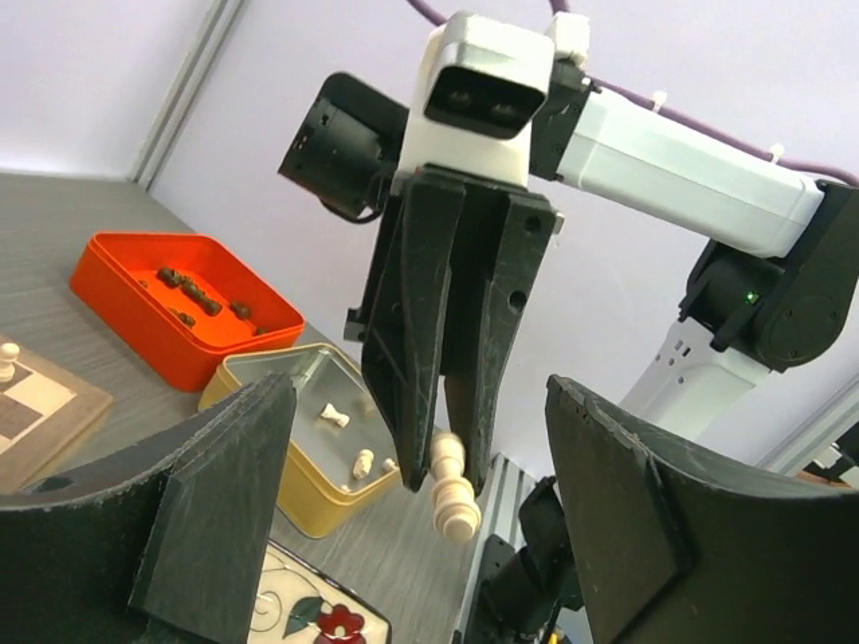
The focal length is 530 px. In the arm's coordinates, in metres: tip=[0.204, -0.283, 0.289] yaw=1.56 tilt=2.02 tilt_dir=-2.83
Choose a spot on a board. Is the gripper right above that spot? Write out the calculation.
Board: pixel (51, 408)
Where the gripper would land: below the picture
Gap right in the picture ≈ -0.160 m
Gap up in the picture ≈ 0.198 m
Picture right, in the arm's axes = (cos(yaw), sin(yaw)) = (cos(1.56), sin(1.56)) = (0.011, 1.000)
Picture up, in the arm's axes = (-sin(yaw), cos(yaw)) = (-1.000, 0.011)
Move = gap right × picture right + gap up × picture up = -0.160 × (0.011, 1.000) + 0.198 × (-1.000, 0.011) = (-0.200, -0.158) m
Goal = tip + move = (0.204, -0.283) + (-0.200, -0.158) = (0.004, -0.441) m
Length of the move = √((-0.200)² + (-0.158)²) = 0.255 m
Lined up (within 0.02 m)? 0.255 ≥ 0.02, so no
